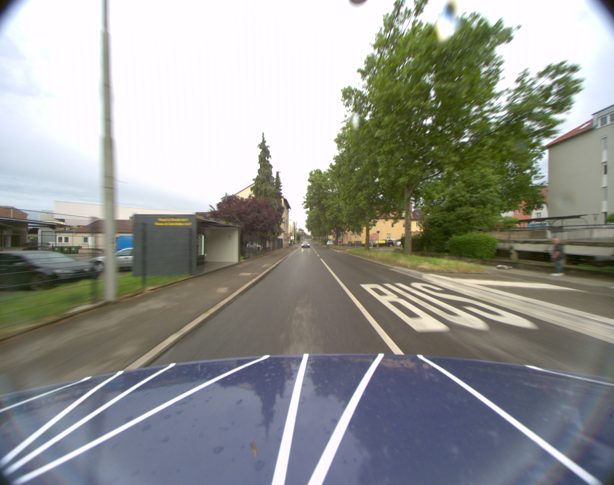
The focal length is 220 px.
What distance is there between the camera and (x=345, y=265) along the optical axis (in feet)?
47.3

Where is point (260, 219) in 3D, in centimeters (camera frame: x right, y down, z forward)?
(-426, -210, 2014)

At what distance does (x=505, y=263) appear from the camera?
1286 centimetres

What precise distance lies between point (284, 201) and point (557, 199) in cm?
3901

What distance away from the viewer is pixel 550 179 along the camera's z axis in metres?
29.0

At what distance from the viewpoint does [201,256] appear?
48.4ft

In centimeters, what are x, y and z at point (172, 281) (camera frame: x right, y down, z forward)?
(-486, 140, 797)

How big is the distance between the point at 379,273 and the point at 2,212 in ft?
229

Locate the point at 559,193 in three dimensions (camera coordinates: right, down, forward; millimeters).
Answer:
(31616, -6080, 27942)

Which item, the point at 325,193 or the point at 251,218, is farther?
the point at 325,193

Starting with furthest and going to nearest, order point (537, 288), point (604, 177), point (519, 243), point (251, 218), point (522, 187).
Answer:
1. point (522, 187)
2. point (604, 177)
3. point (251, 218)
4. point (519, 243)
5. point (537, 288)

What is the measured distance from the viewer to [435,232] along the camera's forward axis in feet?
66.7

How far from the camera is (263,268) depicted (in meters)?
13.3

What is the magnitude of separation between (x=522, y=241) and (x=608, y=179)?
69.3 ft

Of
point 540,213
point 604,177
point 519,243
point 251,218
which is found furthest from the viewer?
point 540,213

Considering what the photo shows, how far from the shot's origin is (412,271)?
1024 centimetres

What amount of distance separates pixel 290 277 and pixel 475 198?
18.9 metres

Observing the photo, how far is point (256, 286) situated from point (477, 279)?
8.40 meters

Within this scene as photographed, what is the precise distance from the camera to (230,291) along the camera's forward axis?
7244mm

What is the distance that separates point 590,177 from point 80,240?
7838 centimetres

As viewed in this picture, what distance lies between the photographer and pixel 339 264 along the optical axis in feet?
49.3

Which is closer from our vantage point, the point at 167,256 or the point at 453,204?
the point at 167,256

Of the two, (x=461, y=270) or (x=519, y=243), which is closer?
(x=461, y=270)
